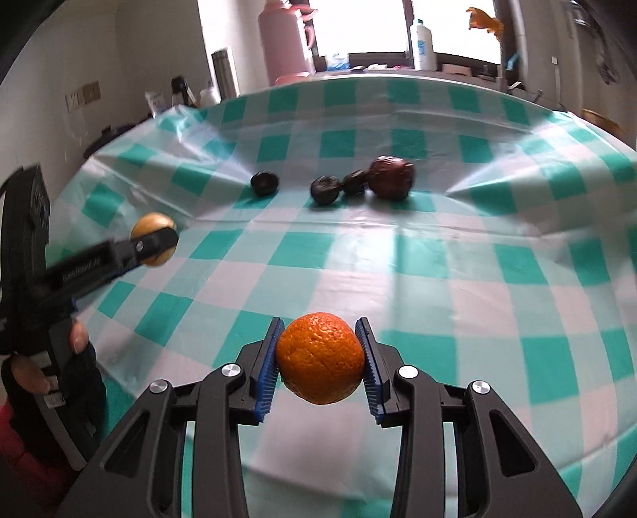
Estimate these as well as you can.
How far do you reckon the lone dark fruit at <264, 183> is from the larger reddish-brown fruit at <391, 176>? I'd say 19.0 centimeters.
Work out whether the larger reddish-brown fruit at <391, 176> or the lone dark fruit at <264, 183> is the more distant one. The lone dark fruit is farther.
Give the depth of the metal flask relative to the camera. 52.1 centimeters or so.
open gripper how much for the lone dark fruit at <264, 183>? About 4.4 centimeters across.
